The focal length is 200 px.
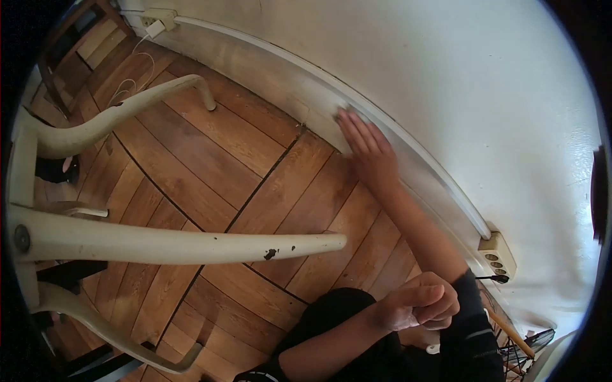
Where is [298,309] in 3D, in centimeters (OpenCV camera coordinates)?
(-1.6, 24.3, 36.5)

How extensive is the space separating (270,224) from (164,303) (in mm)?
328

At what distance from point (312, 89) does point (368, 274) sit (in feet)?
1.291

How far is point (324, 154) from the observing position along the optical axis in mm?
426

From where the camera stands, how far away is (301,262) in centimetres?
38.2

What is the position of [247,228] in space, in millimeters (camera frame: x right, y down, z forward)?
(-116, 68, 376)

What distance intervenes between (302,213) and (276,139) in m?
0.170

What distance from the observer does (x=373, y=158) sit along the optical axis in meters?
0.320

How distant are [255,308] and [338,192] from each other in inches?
12.07

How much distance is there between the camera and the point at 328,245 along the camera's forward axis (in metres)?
0.223

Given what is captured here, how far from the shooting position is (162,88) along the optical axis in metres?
0.176

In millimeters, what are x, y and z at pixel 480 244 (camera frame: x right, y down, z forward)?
(368, 105, 280)

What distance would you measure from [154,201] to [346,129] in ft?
1.404

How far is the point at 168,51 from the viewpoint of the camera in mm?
393

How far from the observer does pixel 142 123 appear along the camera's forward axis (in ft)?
1.166

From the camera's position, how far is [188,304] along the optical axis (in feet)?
1.060

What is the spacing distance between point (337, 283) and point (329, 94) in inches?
14.71

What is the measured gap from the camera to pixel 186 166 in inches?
14.69
